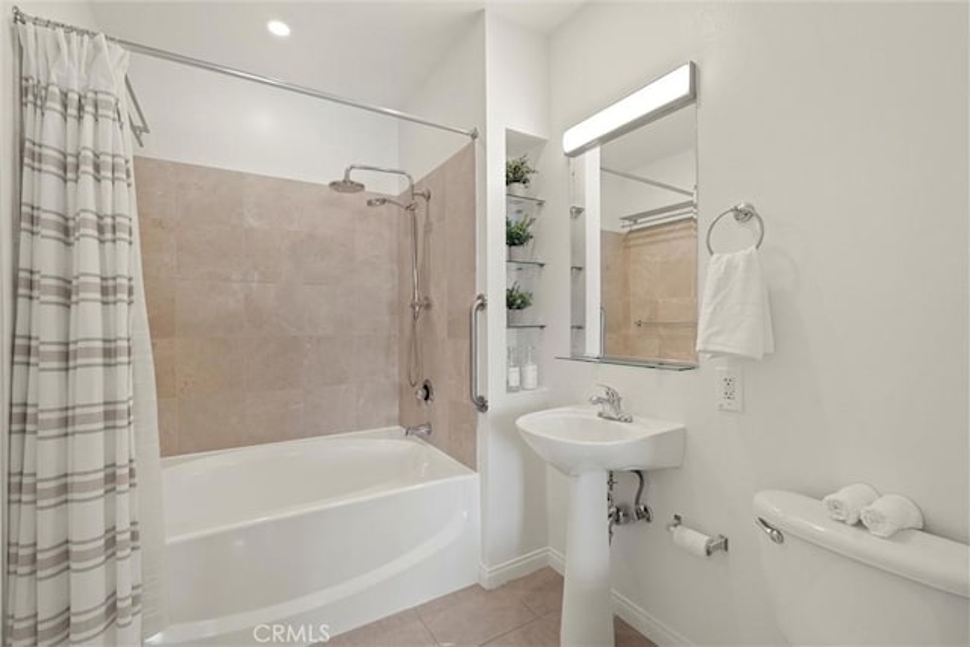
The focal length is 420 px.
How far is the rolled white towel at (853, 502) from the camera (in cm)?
102.9
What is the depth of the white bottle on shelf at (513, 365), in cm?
211.9
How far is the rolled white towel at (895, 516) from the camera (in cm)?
96.1
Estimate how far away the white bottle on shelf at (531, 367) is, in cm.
215.0
